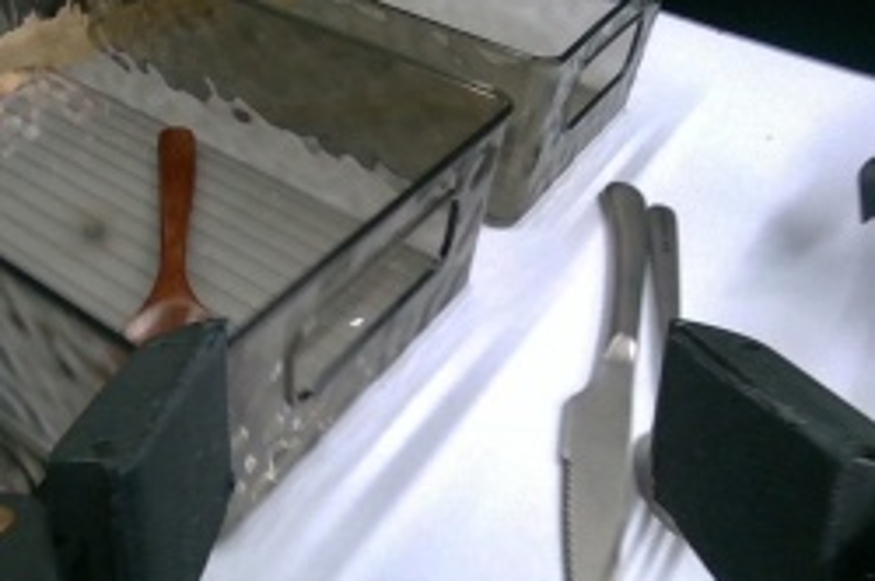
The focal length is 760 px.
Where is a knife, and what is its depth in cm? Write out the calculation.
Pixel: (596, 411)
Edges: (561, 439), (627, 443)
Span in the image = √((627 − 561)² + (443 − 439)²) = 66 px
True span ≈ 2.1 cm
Distance from the camera = focal length × true span / span in the image = 760 × 2.1 / 66 = 24.2 cm
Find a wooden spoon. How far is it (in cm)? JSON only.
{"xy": [159, 309], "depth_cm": 26.3}
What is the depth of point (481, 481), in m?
0.233
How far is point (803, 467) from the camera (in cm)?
7.2
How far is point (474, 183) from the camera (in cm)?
24.2
